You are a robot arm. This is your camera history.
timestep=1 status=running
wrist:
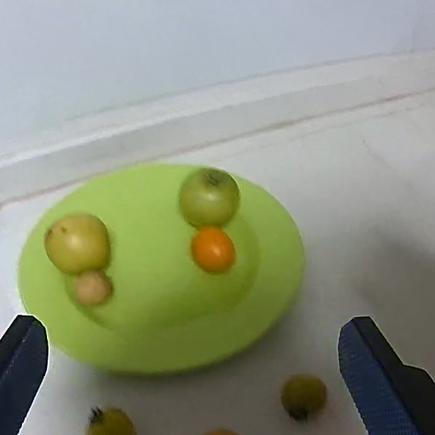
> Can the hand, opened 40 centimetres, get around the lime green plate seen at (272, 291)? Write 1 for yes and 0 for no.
1
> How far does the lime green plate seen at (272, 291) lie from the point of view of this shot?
Roughly 31.1 centimetres.
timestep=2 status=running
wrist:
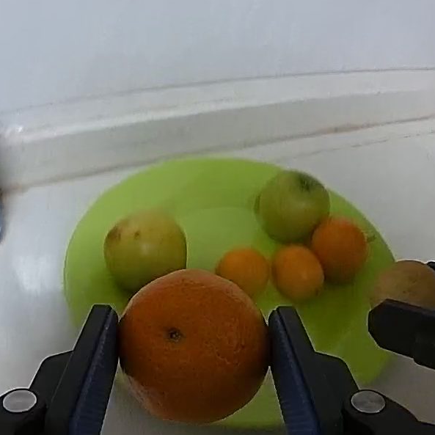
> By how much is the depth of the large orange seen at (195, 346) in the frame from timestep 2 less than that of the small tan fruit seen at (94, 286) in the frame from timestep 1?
20.4 centimetres.
